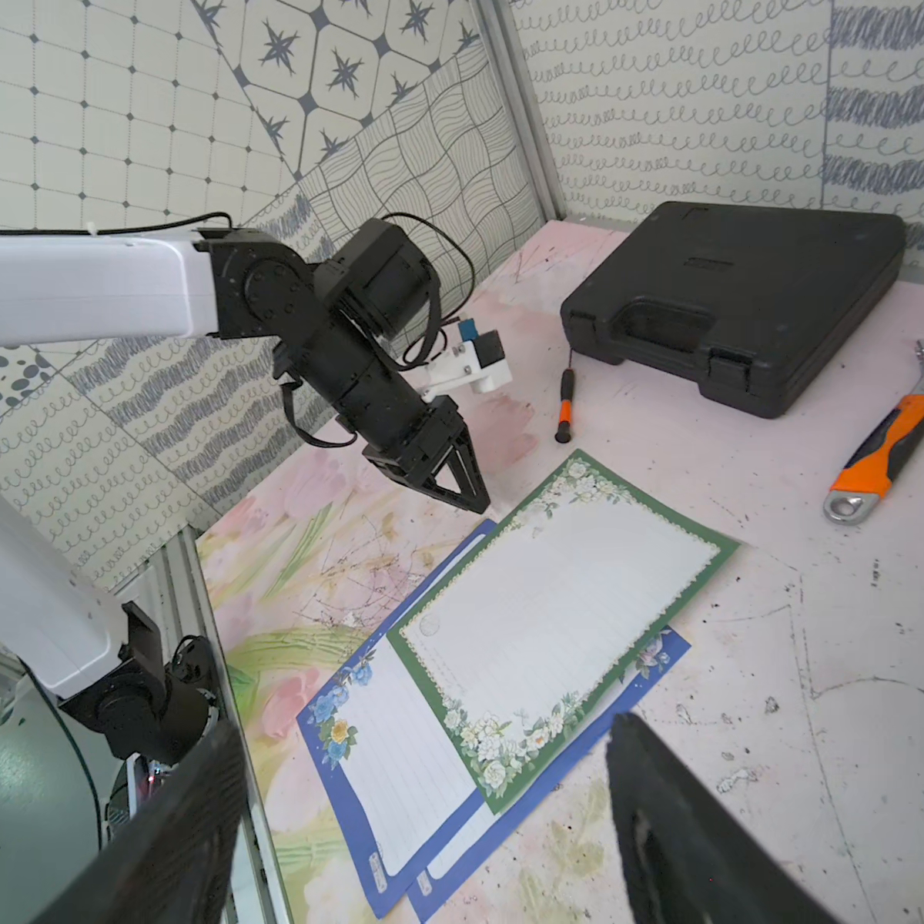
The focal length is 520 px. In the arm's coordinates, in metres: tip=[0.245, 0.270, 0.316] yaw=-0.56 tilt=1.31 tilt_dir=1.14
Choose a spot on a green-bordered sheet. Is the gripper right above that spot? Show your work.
Green-bordered sheet: at (530, 627)
Going straight down, the gripper lands: below the picture
Gap right in the picture ≈ -0.036 m
Gap up in the picture ≈ 0.183 m
Picture right, in the arm's axes = (cos(yaw), sin(yaw)) = (cos(-0.56), sin(-0.56)) = (0.847, -0.531)
Picture up, in the arm's axes = (-sin(yaw), cos(yaw)) = (0.531, 0.847)
Move = gap right · picture right + gap up · picture up = -0.036 · (0.847, -0.531) + 0.183 · (0.531, 0.847) = (0.067, 0.174) m
Goal = tip + move = (0.245, 0.270) + (0.067, 0.174) = (0.312, 0.444) m
Length of the move = √(0.067² + 0.174²) = 0.186 m
Lined up (within 0.02 m)? 0.186 ≥ 0.02, so no
